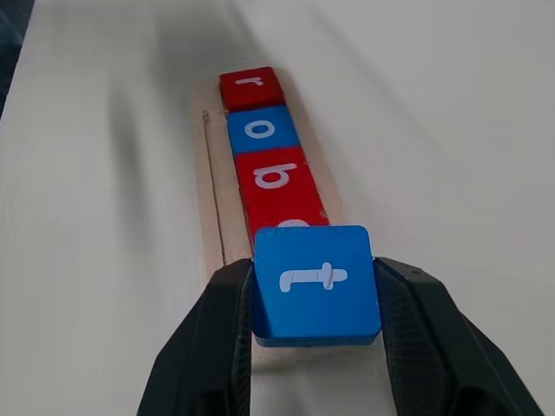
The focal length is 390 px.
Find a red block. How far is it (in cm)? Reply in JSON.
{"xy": [254, 88], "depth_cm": 18.3}
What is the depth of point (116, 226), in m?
0.167
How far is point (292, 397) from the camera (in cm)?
12.1
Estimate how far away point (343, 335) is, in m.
0.088
